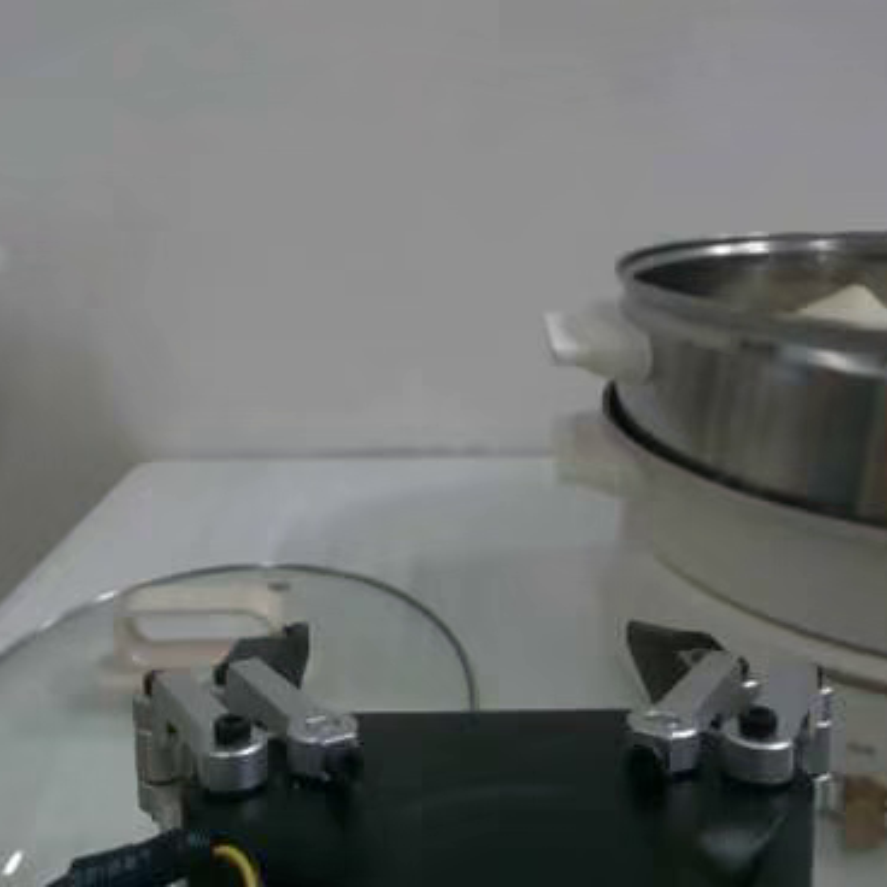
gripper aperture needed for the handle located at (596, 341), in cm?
4.7

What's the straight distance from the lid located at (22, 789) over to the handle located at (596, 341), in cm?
34.3

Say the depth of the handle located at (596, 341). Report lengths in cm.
36.8

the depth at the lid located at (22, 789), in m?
0.373

